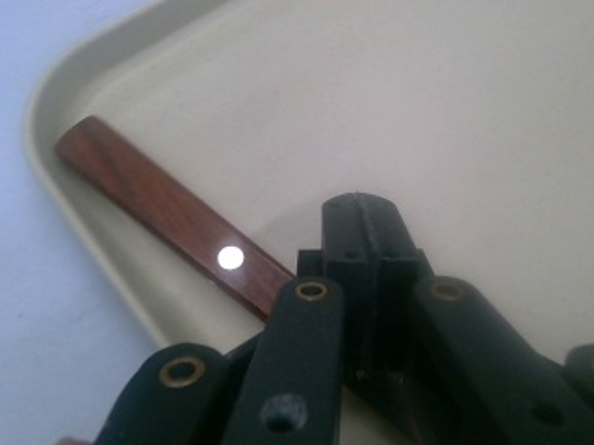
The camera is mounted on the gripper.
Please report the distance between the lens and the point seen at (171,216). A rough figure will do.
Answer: Estimated at 0.11 m.
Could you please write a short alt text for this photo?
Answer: A dark gripper is positioned over a long wooden handle lying in a shallow tray.
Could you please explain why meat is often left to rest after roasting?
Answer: Resting helps the meat keep more of its juices when it is carved.
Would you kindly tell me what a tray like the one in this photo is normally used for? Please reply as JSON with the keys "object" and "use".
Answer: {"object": "tray", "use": "holding or carrying items"}
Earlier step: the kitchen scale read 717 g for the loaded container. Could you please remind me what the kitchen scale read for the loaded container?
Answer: 717 g
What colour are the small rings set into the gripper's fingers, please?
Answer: Brass or gold
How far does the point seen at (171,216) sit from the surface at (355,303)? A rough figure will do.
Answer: I'd say 0.06 m.
